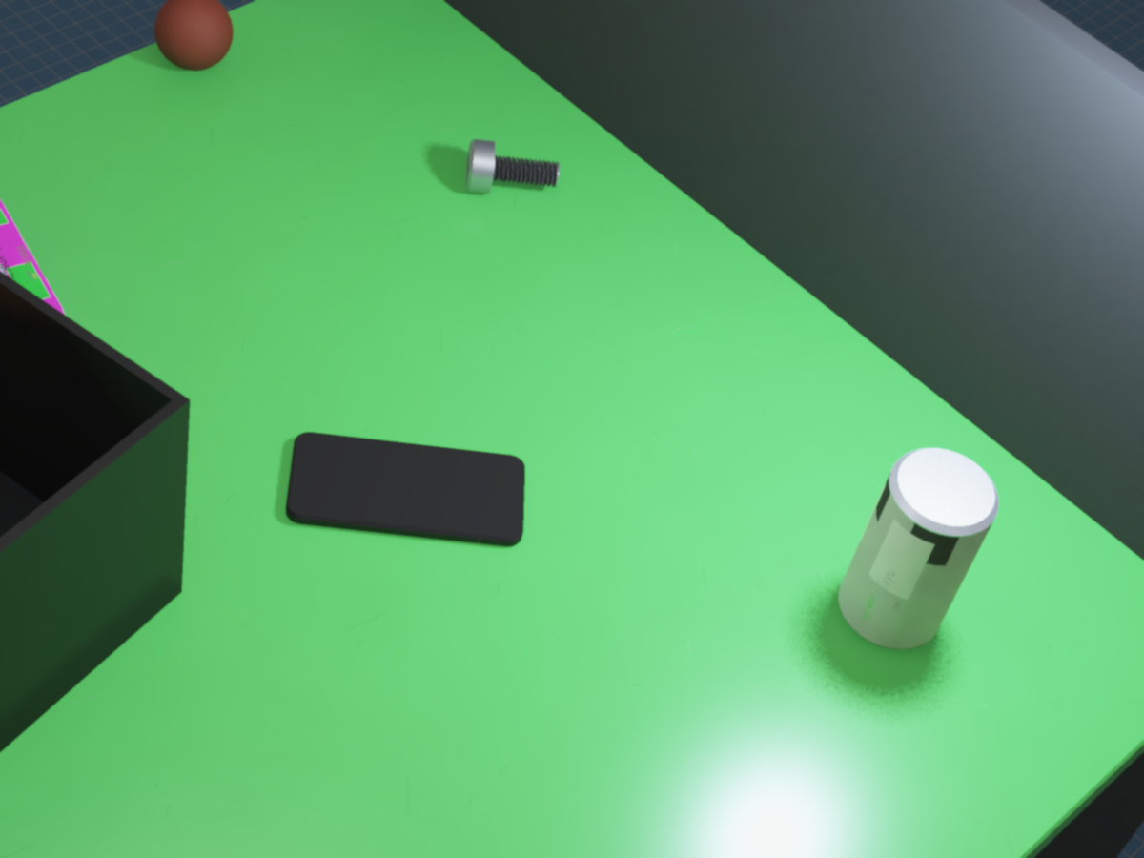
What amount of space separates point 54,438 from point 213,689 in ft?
0.558

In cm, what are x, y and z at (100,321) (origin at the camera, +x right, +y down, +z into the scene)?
(-30.6, -7.0, 133.3)

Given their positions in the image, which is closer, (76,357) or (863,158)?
(76,357)

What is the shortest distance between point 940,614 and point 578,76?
52.5 centimetres

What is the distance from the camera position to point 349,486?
1266 mm

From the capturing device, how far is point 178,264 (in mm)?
1378

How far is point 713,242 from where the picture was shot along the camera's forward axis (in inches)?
58.33

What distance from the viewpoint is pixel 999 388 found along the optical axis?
1371mm

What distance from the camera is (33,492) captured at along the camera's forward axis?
1.227 m

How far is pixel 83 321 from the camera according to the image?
1330 millimetres

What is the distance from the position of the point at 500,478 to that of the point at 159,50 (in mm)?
445

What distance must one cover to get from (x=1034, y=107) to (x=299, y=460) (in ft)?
1.635

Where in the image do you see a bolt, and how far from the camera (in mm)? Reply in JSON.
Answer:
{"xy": [504, 169], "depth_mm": 1461}

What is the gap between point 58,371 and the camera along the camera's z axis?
1.128 meters

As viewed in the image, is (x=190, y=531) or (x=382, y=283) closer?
(x=190, y=531)

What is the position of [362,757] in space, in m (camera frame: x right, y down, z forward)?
(-0.117, 0.184, 1.151)

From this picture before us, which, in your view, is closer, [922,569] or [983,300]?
[922,569]

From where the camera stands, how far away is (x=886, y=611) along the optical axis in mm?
1236

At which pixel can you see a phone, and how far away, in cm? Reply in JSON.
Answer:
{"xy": [406, 489], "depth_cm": 127.3}
